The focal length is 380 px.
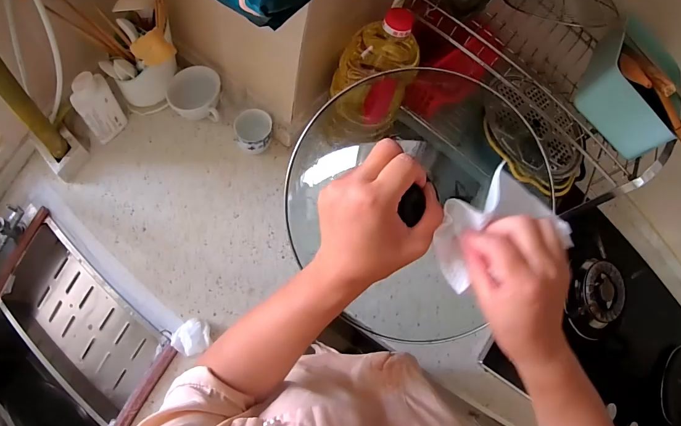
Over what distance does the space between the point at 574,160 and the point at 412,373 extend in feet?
1.55

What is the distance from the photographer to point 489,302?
261 mm

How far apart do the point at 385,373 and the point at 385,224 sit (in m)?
0.22

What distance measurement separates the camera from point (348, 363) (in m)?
0.46

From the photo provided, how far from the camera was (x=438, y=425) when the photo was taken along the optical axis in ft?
0.96

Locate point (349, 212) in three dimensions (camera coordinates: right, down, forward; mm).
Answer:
(6, -1, 262)

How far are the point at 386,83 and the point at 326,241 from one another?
0.845 feet

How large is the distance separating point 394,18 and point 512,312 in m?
0.34

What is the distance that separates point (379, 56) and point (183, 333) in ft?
1.48

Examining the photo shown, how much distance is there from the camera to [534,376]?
0.846ft

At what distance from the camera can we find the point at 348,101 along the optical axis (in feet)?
1.73

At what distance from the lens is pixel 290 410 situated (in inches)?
10.58

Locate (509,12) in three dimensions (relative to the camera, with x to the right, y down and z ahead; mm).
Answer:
(266, -340, 518)

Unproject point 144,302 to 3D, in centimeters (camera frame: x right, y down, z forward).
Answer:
(-30.6, 12.9, 51.6)

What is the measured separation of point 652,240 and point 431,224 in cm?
87.3

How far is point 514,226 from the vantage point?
25.1cm

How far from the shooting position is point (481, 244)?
0.26m

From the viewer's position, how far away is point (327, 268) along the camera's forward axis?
294 millimetres
